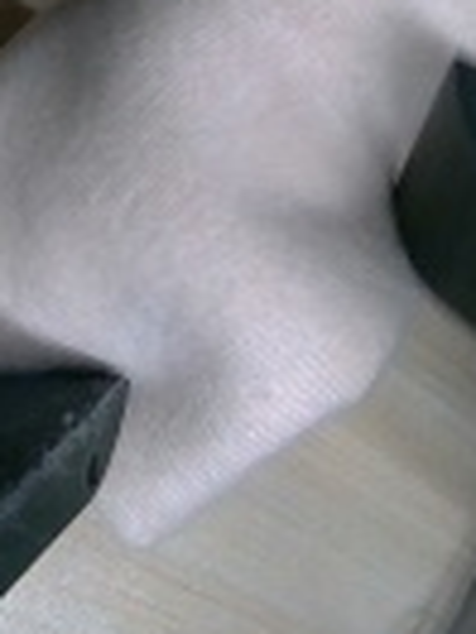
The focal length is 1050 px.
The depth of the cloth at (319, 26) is 97 millimetres.
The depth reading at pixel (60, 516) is 84 millimetres.
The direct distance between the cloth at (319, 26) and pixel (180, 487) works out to 45 millimetres.
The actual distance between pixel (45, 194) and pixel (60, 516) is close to 31 millimetres.
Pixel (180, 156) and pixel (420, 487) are 79 millimetres apart.
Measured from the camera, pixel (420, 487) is 160 millimetres away.
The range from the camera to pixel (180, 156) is 98 millimetres.
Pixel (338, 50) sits 99 millimetres from the camera.
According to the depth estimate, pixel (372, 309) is 98 millimetres from the camera.
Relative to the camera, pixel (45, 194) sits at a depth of 99 millimetres.
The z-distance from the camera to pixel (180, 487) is 102 millimetres.
